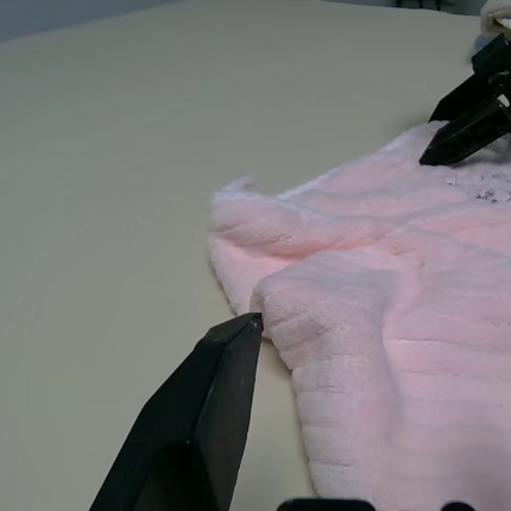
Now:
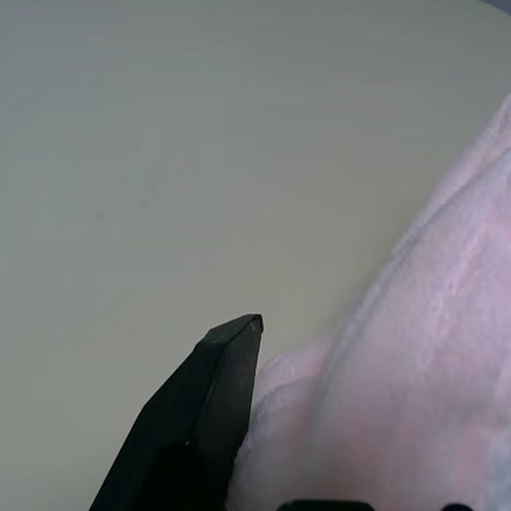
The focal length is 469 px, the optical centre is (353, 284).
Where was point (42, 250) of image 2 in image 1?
[50, 221]
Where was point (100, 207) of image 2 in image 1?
[74, 192]
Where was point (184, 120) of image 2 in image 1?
[104, 135]
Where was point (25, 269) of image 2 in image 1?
[45, 231]
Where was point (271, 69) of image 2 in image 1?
[152, 89]
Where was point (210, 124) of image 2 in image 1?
[124, 131]
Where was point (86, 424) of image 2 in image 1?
[126, 273]
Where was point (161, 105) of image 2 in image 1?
[82, 133]
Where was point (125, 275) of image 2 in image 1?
[111, 214]
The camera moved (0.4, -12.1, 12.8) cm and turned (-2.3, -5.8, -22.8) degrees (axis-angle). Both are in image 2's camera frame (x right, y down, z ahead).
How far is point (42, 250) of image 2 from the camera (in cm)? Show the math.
Match in image 1: (50, 221)
Lens distortion: small
Without the rotation = (50, 221) rotated by (2.3, 5.8, 22.8) degrees = (158, 107)
Parallax in y = 107 - 250 = -143 px
Pixels from centre = 107 - 284 = -177 px
Depth = (focal length * move down - pixels from centre * move ahead) / parallax = (469 * (-12.1) - (-177) * 12.8) / (-143) = (-5674.9 - (-2265.6)) / (-143) = -3409.3 / (-143) = 23.8 cm
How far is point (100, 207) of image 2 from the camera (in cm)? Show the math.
Match in image 1: (74, 192)
Lens distortion: small
Without the rotation = (74, 192) rotated by (2.3, 5.8, 22.8) degrees = (188, 89)
Parallax in y = 89 - 207 = -118 px
Pixels from centre = 89 - 284 = -195 px
Depth = (focal length * move down - pixels from centre * move ahead) / parallax = (469 * (-12.1) - (-195) * 12.8) / (-118) = (-5674.9 - (-2496)) / (-118) = -3178.9 / (-118) = 26.9 cm
